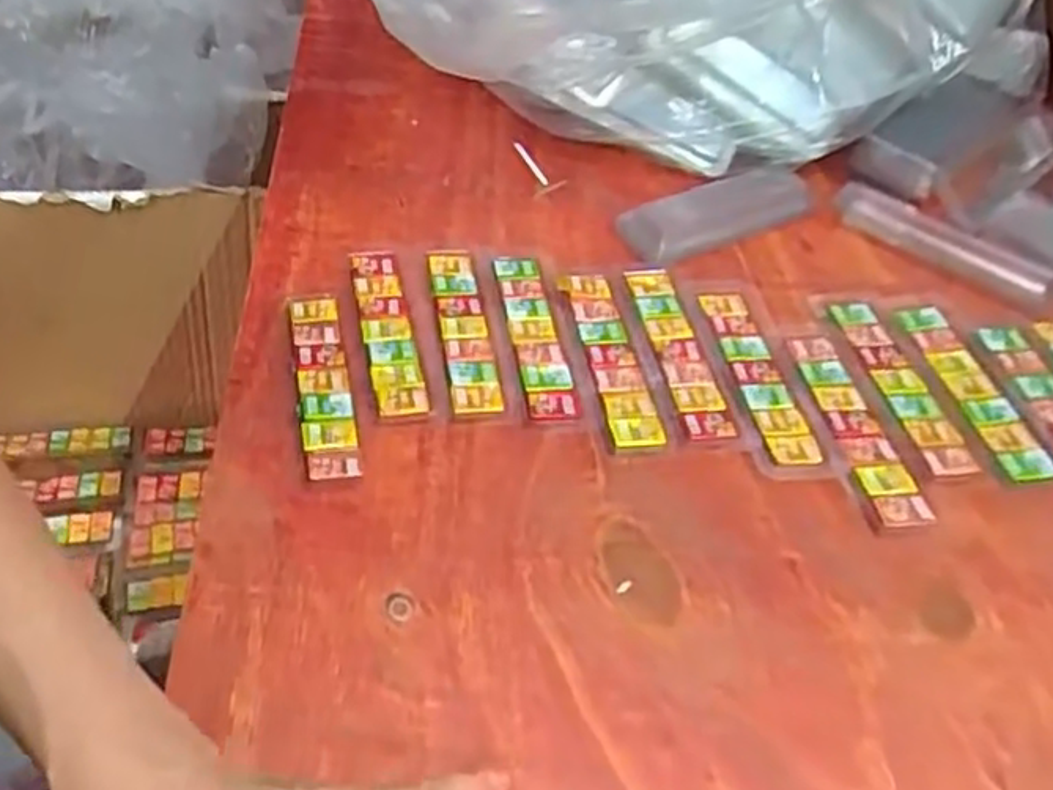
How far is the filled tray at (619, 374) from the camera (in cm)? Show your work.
Opposite edges: (583, 274), (643, 451)
Real size ~ 9.9 cm
Size in the image = sqrt((643 - 583)**2 + (451 - 274)**2) = 187 px
Focal length ~ 940 px
Depth = focal length * real size / size in the image = 940 * 9.9 / 187 = 49.8 cm
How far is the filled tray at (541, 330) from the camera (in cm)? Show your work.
Opposite edges: (516, 257), (557, 422)
Real size ~ 9.2 cm
Size in the image = sqrt((557 - 516)**2 + (422 - 257)**2) = 170 px
Depth = focal length * real size / size in the image = 940 * 9.2 / 170 = 50.9 cm
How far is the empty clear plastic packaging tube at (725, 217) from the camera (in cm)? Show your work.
Opposite edges: (625, 245), (805, 184)
Real size ~ 12.0 cm
Size in the image = sqrt((805 - 625)**2 + (245 - 184)**2) = 190 px
Depth = focal length * real size / size in the image = 940 * 12.0 / 190 = 59.4 cm
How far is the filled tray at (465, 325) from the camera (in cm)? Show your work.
Opposite edges: (451, 251), (480, 418)
Real size ~ 9.1 cm
Size in the image = sqrt((480 - 451)**2 + (418 - 251)**2) = 169 px
Depth = focal length * real size / size in the image = 940 * 9.1 / 169 = 50.6 cm
